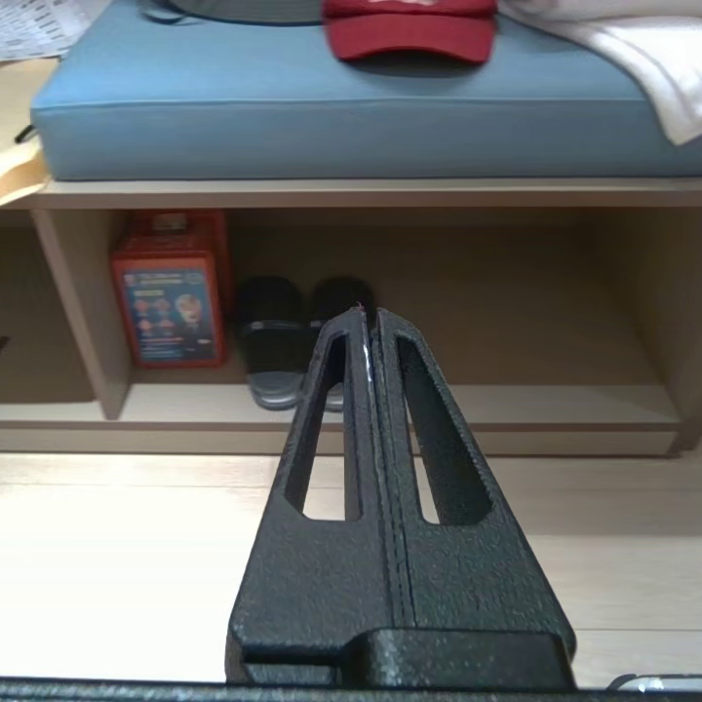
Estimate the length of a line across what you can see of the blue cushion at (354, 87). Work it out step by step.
Actual size ≈ 57.8 cm
Endpoints: (41, 90), (637, 86)
Size in the image = √((637 - 41)² + (90 - 86)²) = 596 px
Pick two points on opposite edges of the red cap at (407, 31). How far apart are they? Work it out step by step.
Actual size ≈ 17.3 cm
Endpoints: (326, 31), (493, 31)
Size in the image = 493 - 326 = 167 px
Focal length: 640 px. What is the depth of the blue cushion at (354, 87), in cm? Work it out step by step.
Distance from the camera = focal length · actual size / size in the image = 640 · 57.8 / 596 = 62.1 cm
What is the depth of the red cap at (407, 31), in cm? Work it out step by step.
Distance from the camera = focal length · actual size / size in the image = 640 · 17.3 / 167 = 66.3 cm
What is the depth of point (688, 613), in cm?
75.5
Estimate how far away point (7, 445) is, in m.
0.924
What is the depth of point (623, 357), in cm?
96.2
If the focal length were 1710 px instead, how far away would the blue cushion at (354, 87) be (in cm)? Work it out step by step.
Distance from the camera = focal length · actual size / size in the image = 1710 · 57.8 / 596 = 165.8 cm
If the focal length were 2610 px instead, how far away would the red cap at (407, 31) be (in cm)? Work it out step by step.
Distance from the camera = focal length · actual size / size in the image = 2610 · 17.3 / 167 = 270.4 cm
